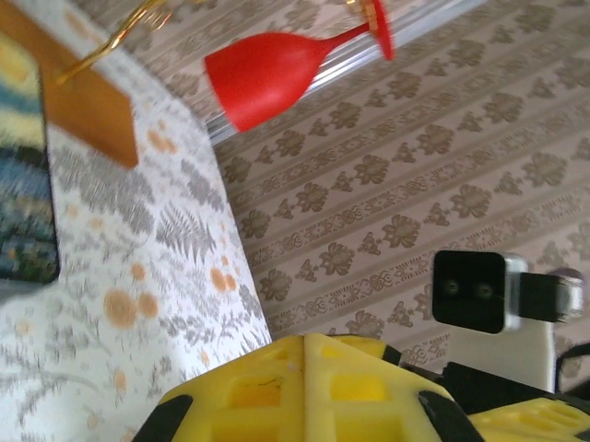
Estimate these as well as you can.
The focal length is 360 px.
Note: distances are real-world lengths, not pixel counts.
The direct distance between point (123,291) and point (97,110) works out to 21.8 cm.
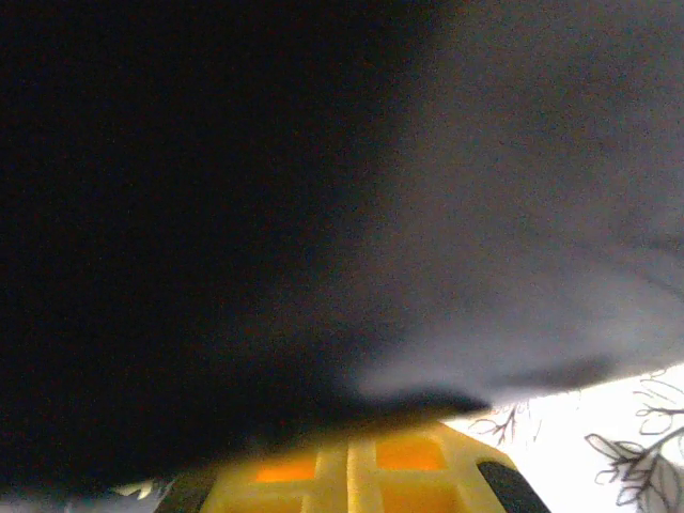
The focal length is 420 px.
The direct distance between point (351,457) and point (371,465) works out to 0.3 cm.
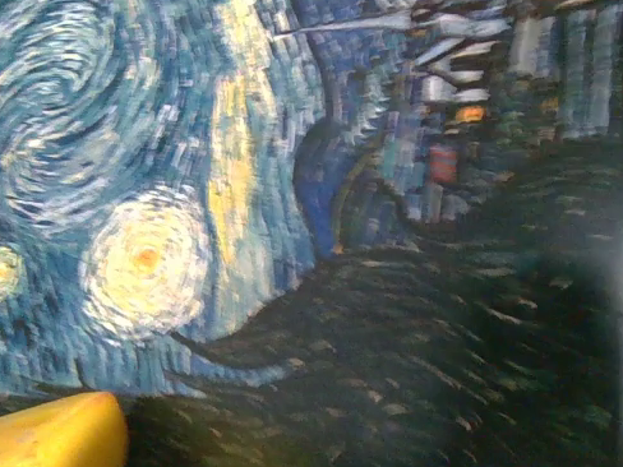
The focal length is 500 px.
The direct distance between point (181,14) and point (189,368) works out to 8.1 cm.
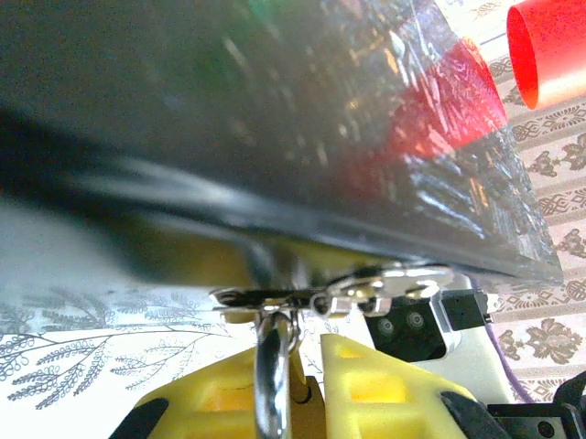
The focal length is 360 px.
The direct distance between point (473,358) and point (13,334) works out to 19.0 cm.
